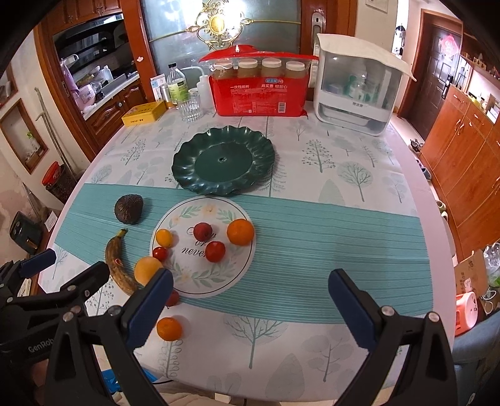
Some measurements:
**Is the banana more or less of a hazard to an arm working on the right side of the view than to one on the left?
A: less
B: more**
A

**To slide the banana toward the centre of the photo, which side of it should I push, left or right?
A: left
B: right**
A

